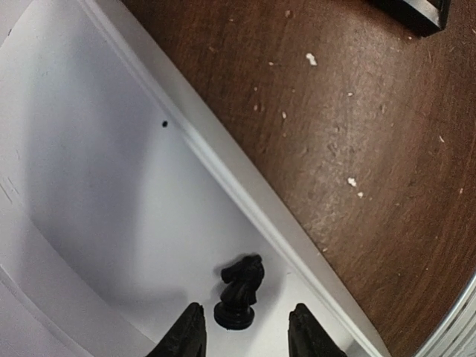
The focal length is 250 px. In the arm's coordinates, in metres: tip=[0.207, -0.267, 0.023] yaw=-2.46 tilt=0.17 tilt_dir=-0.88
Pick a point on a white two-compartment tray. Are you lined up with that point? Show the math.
White two-compartment tray: at (131, 197)
Going straight down, the gripper lands at: (247, 315)
Error right in the picture ≈ -0.046 m
Error up in the picture ≈ 0.046 m
Picture right, in the arm's axes = (cos(yaw), sin(yaw)) = (cos(-2.46), sin(-2.46)) = (-0.777, -0.630)
Picture up, in the arm's axes = (-sin(yaw), cos(yaw)) = (0.630, -0.777)
Move = error right * picture right + error up * picture up = -0.046 * (-0.777, -0.630) + 0.046 * (0.630, -0.777) = (0.065, -0.007) m
New position = tip + move = (0.207, -0.267) + (0.065, -0.007) = (0.272, -0.274) m
Distance to move = sqrt(0.065^2 + (-0.007)^2) = 0.065 m
Lined up (within 0.02 m)? 0.065 >= 0.02, so no
